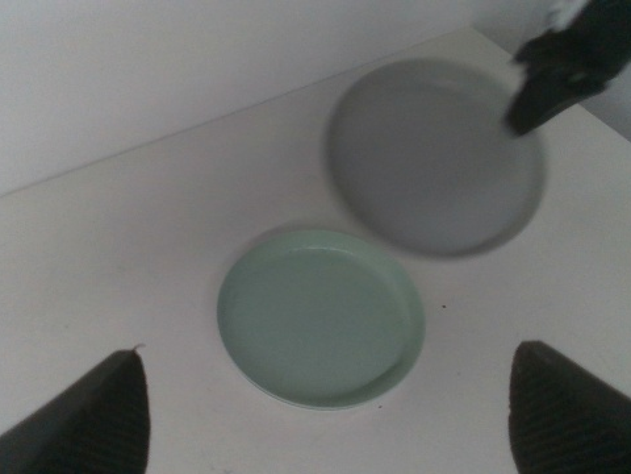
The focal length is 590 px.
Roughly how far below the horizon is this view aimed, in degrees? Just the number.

51

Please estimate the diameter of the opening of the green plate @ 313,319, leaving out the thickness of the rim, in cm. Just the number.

16.9

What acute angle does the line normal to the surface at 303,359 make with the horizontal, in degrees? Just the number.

90

